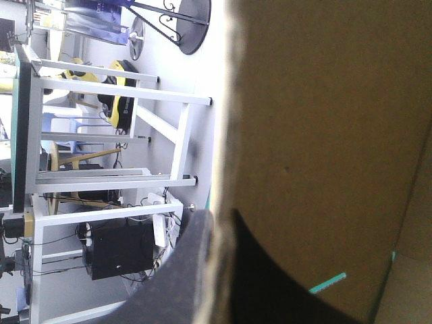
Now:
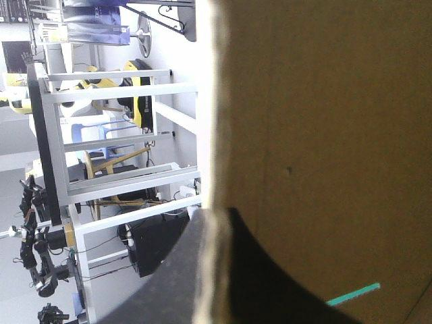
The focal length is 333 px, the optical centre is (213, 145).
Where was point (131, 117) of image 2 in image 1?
[109, 115]
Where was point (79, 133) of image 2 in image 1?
[49, 123]
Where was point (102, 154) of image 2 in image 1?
[68, 149]
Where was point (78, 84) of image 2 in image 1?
[61, 74]
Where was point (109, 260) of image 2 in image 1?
[62, 257]
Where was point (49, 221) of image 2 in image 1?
[8, 208]
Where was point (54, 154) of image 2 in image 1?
[31, 139]
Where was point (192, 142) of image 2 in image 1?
[169, 151]
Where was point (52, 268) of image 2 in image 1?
[3, 258]
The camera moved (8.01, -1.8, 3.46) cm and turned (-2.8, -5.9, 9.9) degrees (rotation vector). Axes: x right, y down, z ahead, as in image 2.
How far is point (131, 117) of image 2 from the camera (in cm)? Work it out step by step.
Same point in image 1: (109, 115)
Lens distortion: small
Without the rotation = (109, 115) rotated by (2.8, 5.9, -9.9) degrees = (140, 115)
Disparity in x = 140 - 131 = 9 px, too small to triangulate
Depth by eye ≈ 355.8 cm
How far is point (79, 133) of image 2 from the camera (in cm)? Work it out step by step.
Same point in image 1: (49, 123)
Lens distortion: small
Without the rotation = (49, 123) rotated by (2.8, 5.9, -9.9) degrees = (87, 133)
Disparity in x = 87 - 79 = 8 px, too small to triangulate
Depth by eye ≈ 364.3 cm
